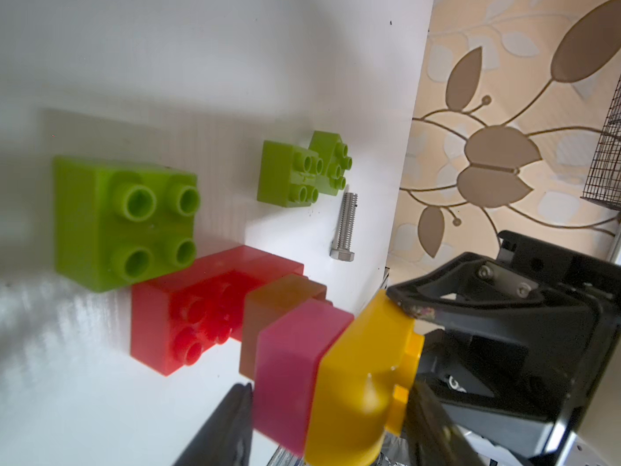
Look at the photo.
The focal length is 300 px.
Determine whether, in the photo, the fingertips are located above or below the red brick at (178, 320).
below
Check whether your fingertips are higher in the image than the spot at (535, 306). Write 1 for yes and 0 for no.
0
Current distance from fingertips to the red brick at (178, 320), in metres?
0.058
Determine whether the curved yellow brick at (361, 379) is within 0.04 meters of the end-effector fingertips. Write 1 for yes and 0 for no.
1
